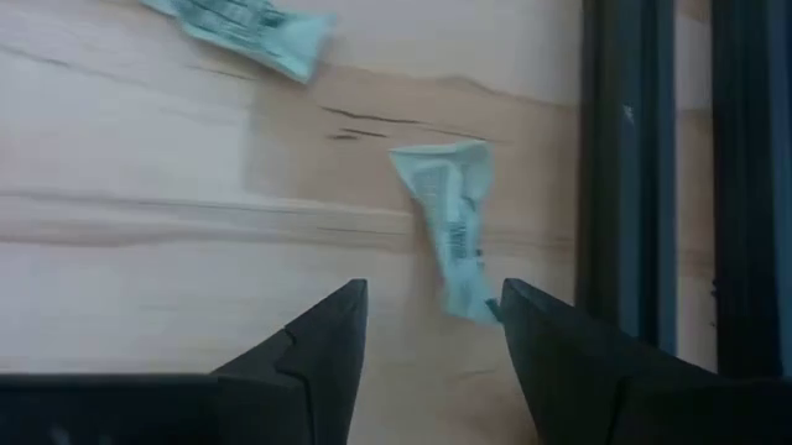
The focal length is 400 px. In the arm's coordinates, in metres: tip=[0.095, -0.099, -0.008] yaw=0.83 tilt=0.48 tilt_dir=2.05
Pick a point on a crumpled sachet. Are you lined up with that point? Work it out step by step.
Crumpled sachet: pixel (452, 225)
Where the gripper would land: (423, 290)
Error right in the image ≈ 0.006 m
Error up in the image ≈ 0.019 m
Image right, in the arm's axes = (cos(yaw), sin(yaw)) = (cos(0.83), sin(0.83)) = (0.675, 0.738)
Image up, in the arm's axes = (-sin(yaw), cos(yaw)) = (-0.738, 0.675)
Move = error right · image right + error up · image up = 0.006 · (0.675, 0.738) + 0.019 · (-0.738, 0.675) = (-0.010, 0.017) m
Goal = tip + move = (0.095, -0.099) + (-0.010, 0.017) = (0.085, -0.082) m
Length of the move = √((-0.010)² + 0.017²) = 0.01972 m
Lined up (within 0.02 m)? 0.01972 < 0.02, so yes
